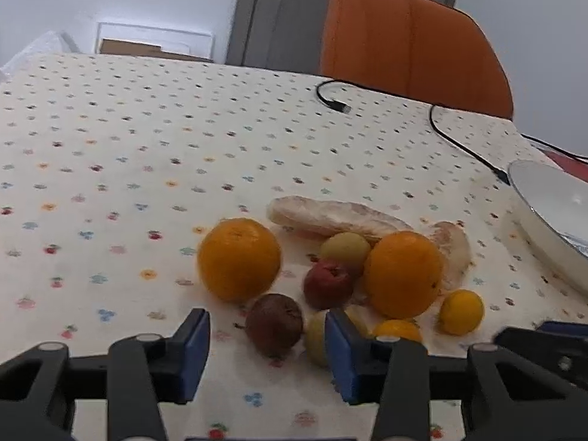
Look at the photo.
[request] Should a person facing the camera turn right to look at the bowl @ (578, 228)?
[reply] no
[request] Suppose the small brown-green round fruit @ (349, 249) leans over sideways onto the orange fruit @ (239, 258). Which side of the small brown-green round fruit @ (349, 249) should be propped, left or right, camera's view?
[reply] left
